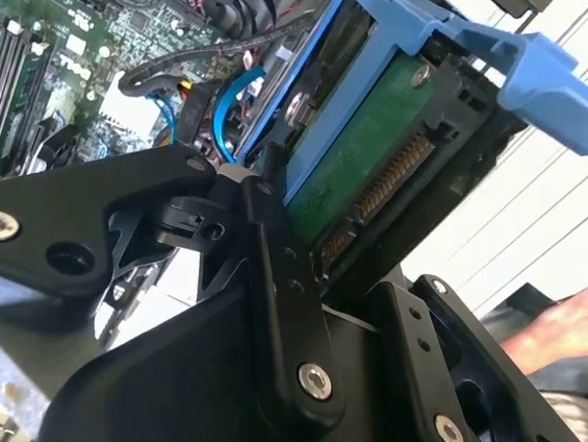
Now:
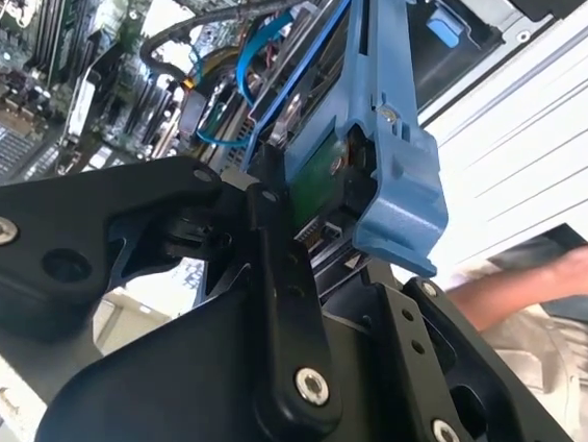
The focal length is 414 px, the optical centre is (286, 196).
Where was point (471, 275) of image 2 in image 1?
hidden
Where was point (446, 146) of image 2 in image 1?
hidden
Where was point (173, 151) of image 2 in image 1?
hidden
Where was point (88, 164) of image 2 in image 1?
hidden
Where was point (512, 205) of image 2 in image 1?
[486, 261]
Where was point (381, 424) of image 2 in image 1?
on the gripper
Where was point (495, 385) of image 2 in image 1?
on the gripper
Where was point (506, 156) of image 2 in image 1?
[472, 210]
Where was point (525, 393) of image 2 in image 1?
on the gripper
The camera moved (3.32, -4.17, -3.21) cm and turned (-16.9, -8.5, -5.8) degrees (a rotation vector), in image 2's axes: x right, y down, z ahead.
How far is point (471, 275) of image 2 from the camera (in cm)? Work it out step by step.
In image 1: hidden, so can't triangulate
Estimated depth ~ 67.7 cm
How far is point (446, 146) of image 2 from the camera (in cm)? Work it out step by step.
In image 1: hidden, so can't triangulate
Estimated depth ~ 40.9 cm
